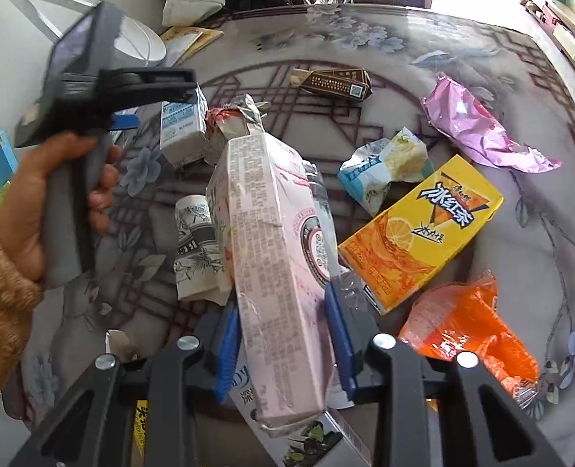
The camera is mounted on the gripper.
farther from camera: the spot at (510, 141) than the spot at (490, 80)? No.
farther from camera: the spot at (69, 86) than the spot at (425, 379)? Yes.
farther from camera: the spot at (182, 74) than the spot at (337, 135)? No.
